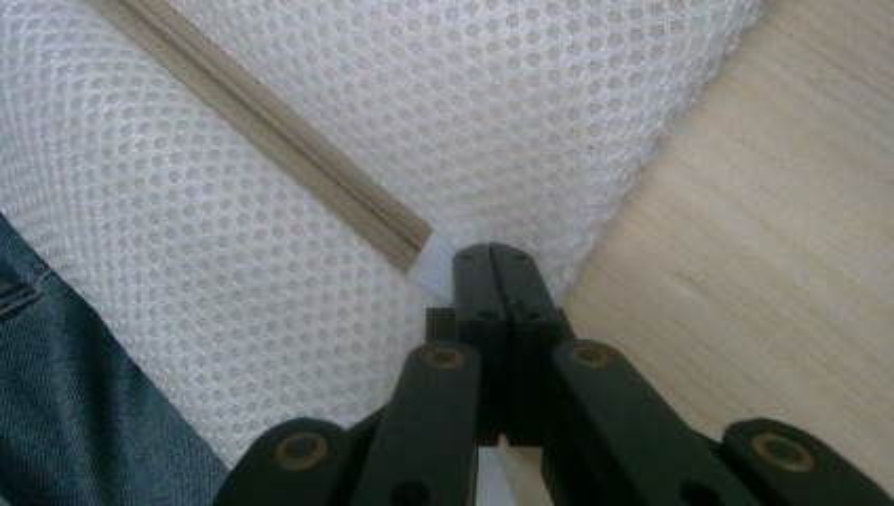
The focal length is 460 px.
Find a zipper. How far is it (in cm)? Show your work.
Location: (264, 127)
Edge pixels: (264, 152), (297, 113)
Size in the image = √((297 - 264)² + (152 - 113)²) = 51 px
Real size ≈ 1.1 cm
Distance from the camera = focal length × real size / size in the image = 460 × 1.1 / 51 = 9.9 cm
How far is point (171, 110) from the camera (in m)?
0.098
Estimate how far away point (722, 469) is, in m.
0.047
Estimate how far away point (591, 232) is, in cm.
8.8
